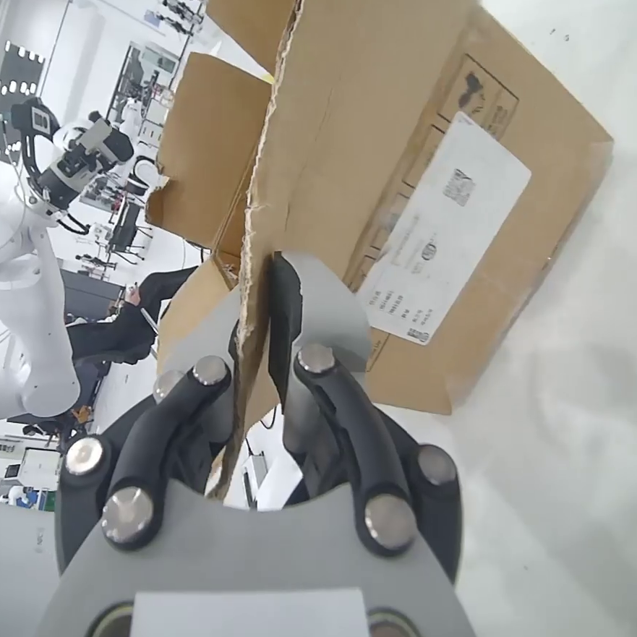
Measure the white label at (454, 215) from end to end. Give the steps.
Real size ≈ 14.4 cm
Edges: (389, 333), (496, 140)
Size in pixels = sqrt((496 - 389)^2 + (333 - 140)^2) = 221 px
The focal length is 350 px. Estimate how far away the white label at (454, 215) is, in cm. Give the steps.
Distance from the camera = focal length * real size / size in pixels = 350 * 14.4 / 221 = 22.8 cm
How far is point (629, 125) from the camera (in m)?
0.23
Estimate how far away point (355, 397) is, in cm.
7.9
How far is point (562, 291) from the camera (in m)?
0.24
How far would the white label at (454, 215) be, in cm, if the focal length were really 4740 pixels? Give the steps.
Distance from the camera = focal length * real size / size in pixels = 4740 * 14.4 / 221 = 308.9 cm
